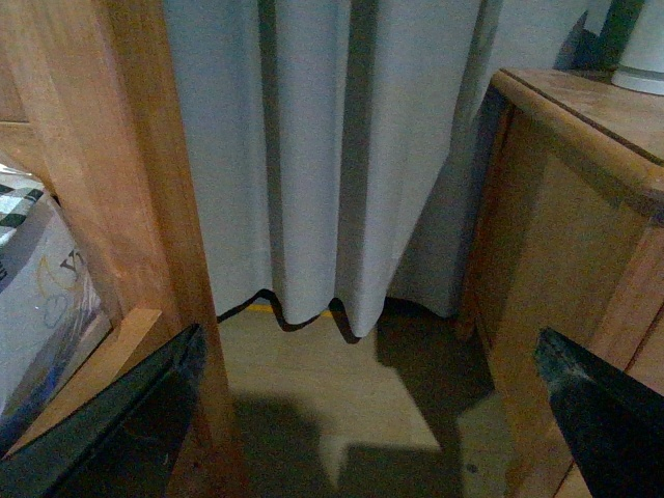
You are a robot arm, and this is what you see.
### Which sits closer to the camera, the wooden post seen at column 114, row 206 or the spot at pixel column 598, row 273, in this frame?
the wooden post seen at column 114, row 206

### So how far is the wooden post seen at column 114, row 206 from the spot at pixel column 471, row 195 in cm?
59.2 centimetres

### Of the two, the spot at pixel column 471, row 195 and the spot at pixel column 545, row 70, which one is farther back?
the spot at pixel column 471, row 195

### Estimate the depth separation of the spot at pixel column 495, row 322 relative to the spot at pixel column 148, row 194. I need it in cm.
33.7 centimetres

